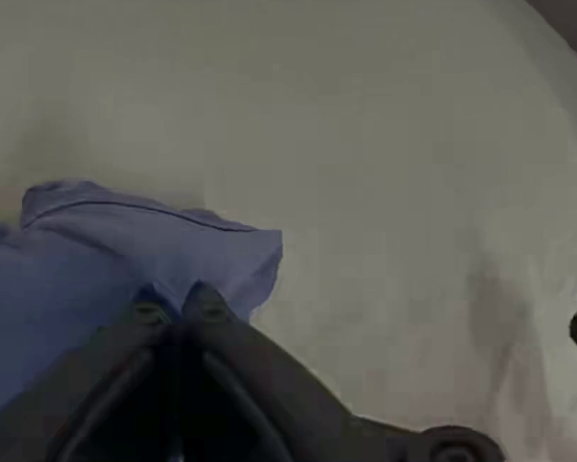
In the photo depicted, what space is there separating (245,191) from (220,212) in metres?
0.03

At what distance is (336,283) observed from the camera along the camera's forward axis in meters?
0.38

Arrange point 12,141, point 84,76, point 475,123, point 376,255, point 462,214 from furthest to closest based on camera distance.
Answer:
point 475,123 > point 462,214 > point 376,255 > point 84,76 > point 12,141

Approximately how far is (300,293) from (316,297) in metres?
0.02

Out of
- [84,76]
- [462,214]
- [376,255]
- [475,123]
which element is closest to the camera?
[84,76]

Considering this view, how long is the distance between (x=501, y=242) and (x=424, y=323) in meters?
0.19

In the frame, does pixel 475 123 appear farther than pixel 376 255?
Yes

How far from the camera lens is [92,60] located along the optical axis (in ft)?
1.13

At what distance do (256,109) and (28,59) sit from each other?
245mm

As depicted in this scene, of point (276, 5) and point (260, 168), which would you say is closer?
point (260, 168)

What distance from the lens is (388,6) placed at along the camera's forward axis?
0.65 meters

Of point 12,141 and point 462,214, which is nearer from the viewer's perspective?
point 12,141

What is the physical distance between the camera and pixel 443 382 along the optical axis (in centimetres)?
39.6

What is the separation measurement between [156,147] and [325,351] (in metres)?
0.23

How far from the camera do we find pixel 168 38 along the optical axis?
397 millimetres

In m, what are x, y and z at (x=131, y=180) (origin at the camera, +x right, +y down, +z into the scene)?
(-0.131, -0.039, 0.319)

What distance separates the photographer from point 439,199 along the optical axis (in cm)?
48.1

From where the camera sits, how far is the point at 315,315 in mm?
355

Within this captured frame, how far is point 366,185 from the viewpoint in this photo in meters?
0.43

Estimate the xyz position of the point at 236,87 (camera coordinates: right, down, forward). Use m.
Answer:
(-0.052, -0.152, 0.410)

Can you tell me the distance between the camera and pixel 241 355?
0.290 ft

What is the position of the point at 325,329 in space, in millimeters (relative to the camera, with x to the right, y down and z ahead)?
(35, 86, 354)

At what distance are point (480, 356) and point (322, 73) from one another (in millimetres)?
386
